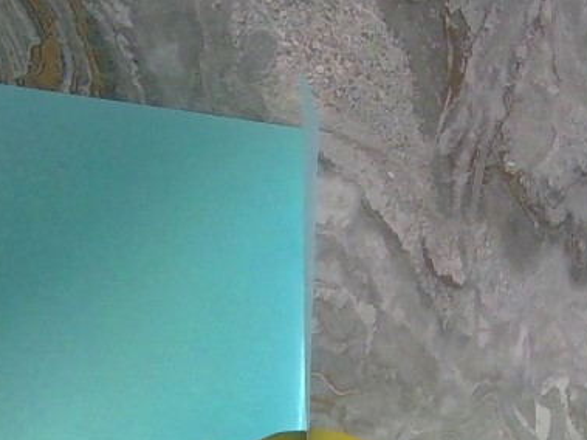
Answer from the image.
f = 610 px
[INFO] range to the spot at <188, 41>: 14.0 centimeters
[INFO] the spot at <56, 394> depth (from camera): 12.3 centimeters
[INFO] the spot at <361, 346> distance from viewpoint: 20.2 centimeters
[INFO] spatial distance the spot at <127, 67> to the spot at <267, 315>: 7.2 centimeters
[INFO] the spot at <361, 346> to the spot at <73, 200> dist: 11.4 centimeters
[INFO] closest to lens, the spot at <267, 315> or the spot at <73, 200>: the spot at <73, 200>
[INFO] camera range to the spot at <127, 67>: 12.9 centimeters
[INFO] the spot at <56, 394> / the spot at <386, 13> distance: 14.6 centimeters
